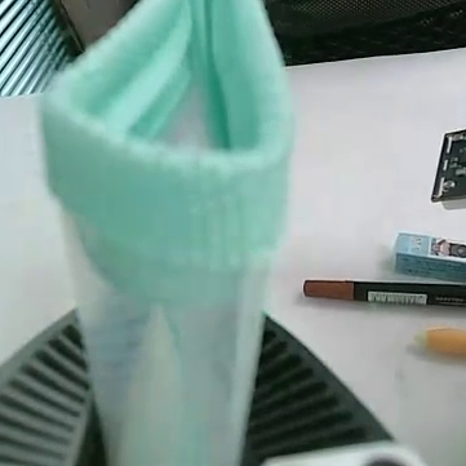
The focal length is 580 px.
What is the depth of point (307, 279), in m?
0.32
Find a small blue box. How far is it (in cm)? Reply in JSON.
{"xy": [422, 254], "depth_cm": 30.3}
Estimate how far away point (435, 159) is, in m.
0.38
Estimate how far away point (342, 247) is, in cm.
33.4
